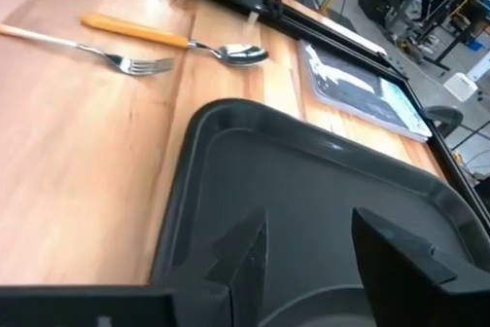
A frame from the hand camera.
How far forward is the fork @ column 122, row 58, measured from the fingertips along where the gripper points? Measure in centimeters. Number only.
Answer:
19.8
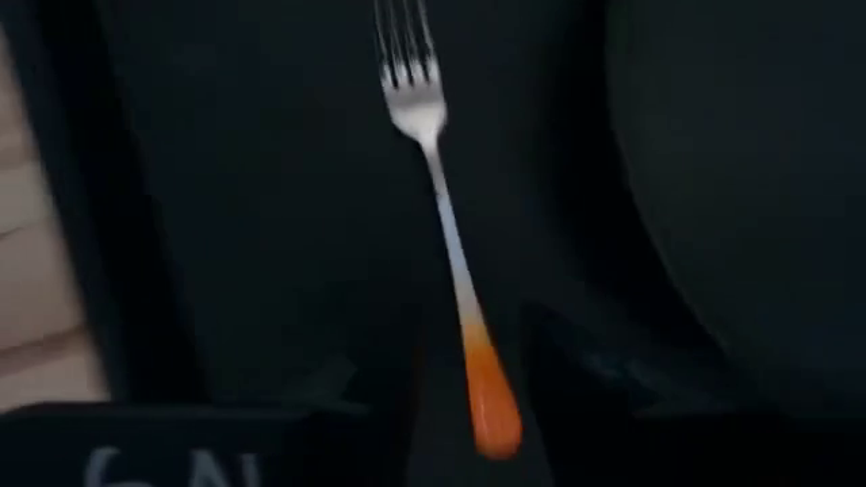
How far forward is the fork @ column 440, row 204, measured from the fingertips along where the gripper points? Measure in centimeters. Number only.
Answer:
6.6
